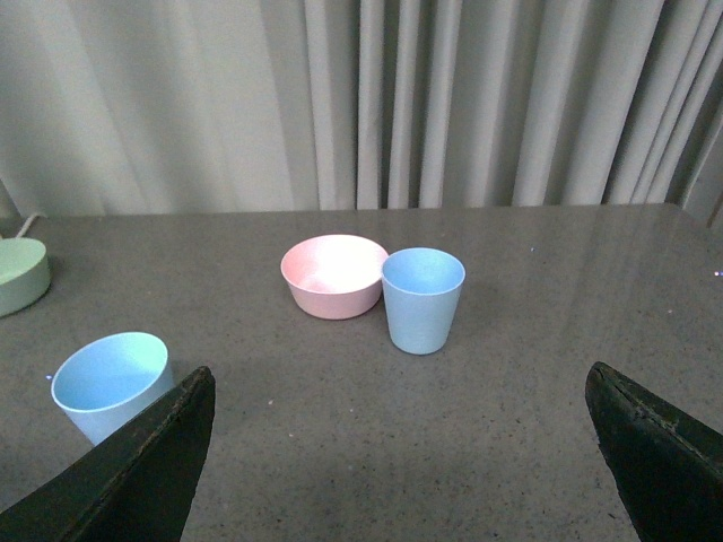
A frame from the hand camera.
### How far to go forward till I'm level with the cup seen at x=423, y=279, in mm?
319

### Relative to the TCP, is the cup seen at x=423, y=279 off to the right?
yes

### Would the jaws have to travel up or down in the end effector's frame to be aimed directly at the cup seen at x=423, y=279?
down

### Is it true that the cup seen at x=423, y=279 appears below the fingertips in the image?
no

